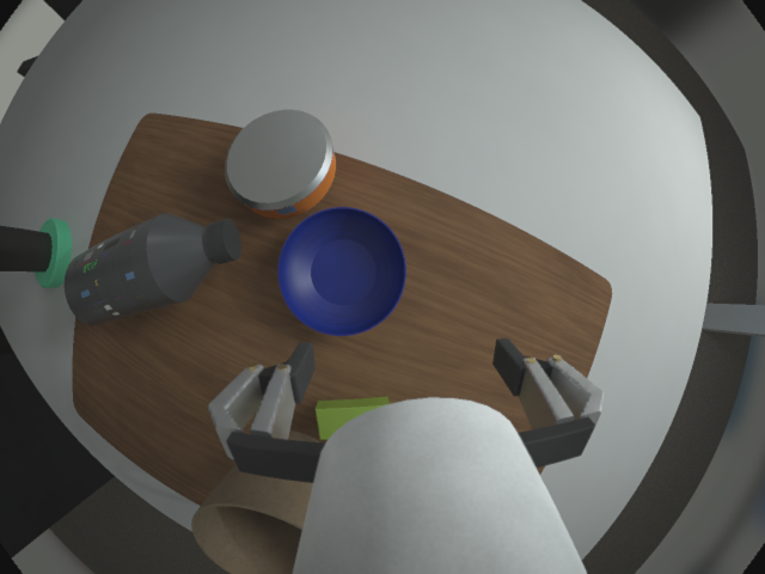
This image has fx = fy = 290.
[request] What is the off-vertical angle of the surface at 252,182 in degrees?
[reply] 90°.
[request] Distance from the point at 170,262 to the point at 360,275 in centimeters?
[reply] 13.9 cm.
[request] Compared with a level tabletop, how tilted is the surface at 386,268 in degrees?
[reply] 38°.
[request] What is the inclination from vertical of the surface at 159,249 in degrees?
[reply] 58°.
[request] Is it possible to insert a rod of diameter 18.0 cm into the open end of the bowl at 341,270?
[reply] Nope.
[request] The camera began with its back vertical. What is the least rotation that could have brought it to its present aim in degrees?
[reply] 86°.
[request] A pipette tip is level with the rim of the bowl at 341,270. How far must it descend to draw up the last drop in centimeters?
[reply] 2.1 cm.
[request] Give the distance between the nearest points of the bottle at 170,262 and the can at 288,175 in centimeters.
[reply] 1.4 cm.
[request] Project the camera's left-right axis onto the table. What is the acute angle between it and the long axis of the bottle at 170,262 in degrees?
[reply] 12°.
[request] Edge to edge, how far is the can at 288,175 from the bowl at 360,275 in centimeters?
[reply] 1.1 cm.
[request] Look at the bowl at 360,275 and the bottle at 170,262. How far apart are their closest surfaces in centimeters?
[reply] 3.0 cm.
